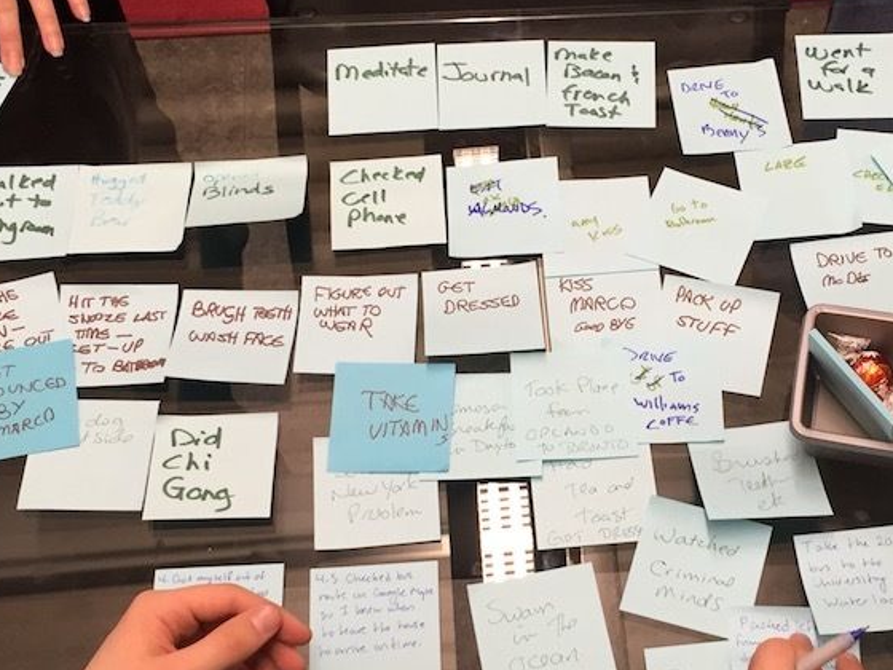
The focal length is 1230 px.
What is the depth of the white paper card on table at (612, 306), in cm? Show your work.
Endpoints: (546, 312), (662, 301)
Real size ≈ 9.9 cm
Apparent size = √((662 - 546)² + (312 - 301)²) = 117 px
Depth = focal length · real size / apparent size = 1230 · 9.9 / 117 = 104.1 cm
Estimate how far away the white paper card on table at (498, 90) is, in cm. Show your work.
Endpoints: (437, 85), (546, 85)
Real size ≈ 10.4 cm
Apparent size = 546 - 437 = 109 px
Depth = focal length · real size / apparent size = 1230 · 10.4 / 109 = 117.4 cm
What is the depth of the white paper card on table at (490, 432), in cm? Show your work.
Endpoints: (490, 373), (490, 480)
Real size ≈ 8.6 cm
Apparent size = 480 - 373 = 107 px
Depth = focal length · real size / apparent size = 1230 · 8.6 / 107 = 98.9 cm
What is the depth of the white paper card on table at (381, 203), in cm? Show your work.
Endpoints: (329, 203), (445, 203)
Real size ≈ 10.5 cm
Apparent size = 445 - 329 = 116 px
Depth = focal length · real size / apparent size = 1230 · 10.5 / 116 = 111.3 cm
